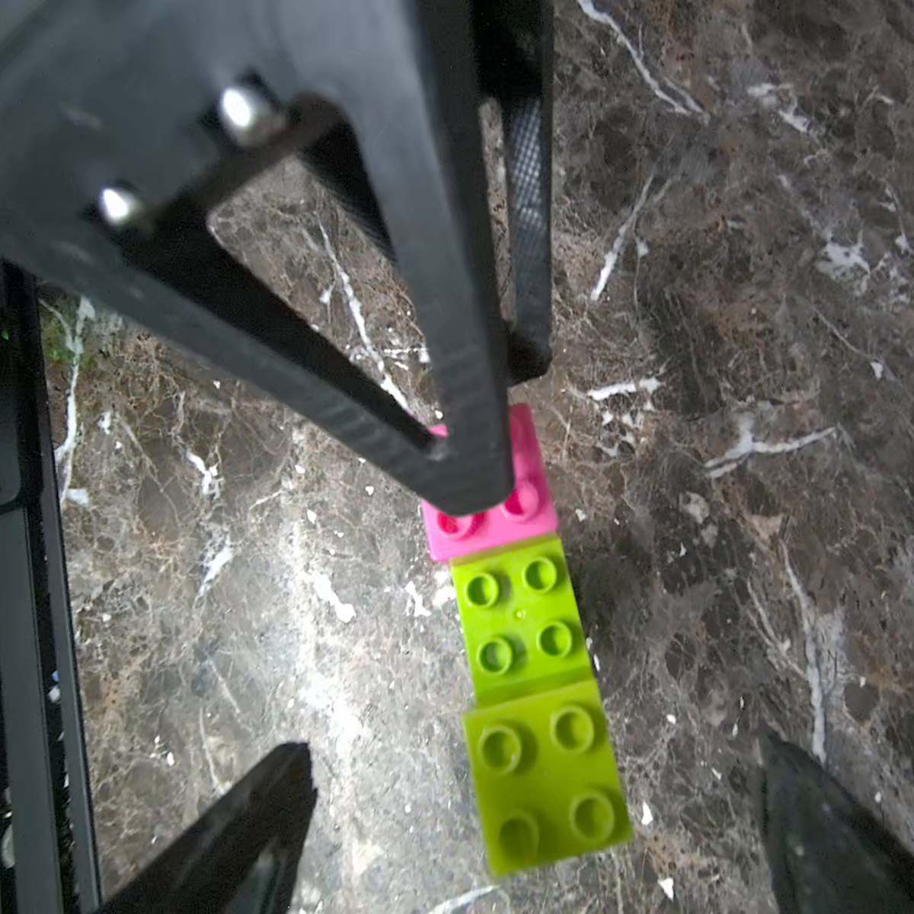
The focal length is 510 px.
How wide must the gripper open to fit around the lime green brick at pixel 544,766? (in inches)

1.2

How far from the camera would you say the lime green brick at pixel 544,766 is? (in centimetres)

10.9

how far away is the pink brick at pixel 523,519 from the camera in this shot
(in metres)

0.119

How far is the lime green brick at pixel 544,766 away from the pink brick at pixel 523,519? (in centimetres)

5.0

